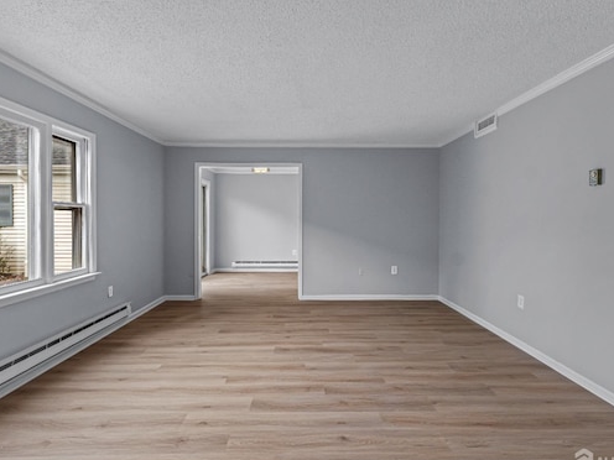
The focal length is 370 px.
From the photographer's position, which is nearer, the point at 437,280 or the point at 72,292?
the point at 72,292

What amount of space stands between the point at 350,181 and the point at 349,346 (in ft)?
9.37

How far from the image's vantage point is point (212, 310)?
520 centimetres

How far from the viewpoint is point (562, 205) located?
304cm

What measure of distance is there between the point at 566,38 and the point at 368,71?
1326 millimetres

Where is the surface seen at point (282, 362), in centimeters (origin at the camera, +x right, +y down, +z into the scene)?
(-22, 119, 333)

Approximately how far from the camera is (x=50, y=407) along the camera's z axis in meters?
2.54

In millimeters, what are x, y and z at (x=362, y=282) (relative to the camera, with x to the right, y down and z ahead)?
(869, 829, 5851)

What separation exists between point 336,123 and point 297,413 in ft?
10.8

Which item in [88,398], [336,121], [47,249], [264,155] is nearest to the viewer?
[88,398]

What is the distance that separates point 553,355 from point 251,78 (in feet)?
11.5

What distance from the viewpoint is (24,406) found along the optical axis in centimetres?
256

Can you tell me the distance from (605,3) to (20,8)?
3.22 meters

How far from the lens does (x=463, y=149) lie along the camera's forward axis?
492 centimetres

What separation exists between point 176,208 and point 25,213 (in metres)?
2.79

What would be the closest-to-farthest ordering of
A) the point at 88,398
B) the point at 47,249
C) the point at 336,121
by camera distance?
the point at 88,398 → the point at 47,249 → the point at 336,121

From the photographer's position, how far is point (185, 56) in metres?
2.66

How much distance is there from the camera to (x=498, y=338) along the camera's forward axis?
3990 millimetres

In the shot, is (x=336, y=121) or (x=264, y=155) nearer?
(x=336, y=121)

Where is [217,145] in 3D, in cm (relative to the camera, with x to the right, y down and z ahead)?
(-139, -132, 572)

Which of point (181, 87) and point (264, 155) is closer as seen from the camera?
point (181, 87)

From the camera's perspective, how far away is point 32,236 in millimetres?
3096

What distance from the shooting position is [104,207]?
4.08 metres
